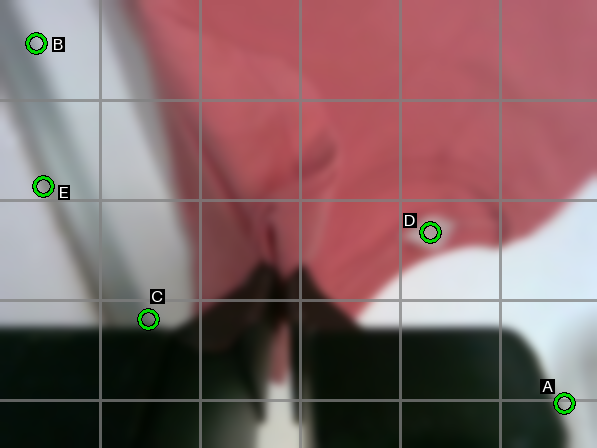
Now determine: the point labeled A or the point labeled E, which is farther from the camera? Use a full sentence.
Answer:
Of the pair the point labeled A and the point labeled E, the one farther out is the point labeled A.
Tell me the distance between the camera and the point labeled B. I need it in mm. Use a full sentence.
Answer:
The distance between the lens and the point labeled B is 243 millimeters.
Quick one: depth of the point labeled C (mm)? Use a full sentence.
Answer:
From the lens, the point labeled C is about 271 millimeters away.
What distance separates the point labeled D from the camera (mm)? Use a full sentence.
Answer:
The point labeled D sits 295 millimeters from the camera.
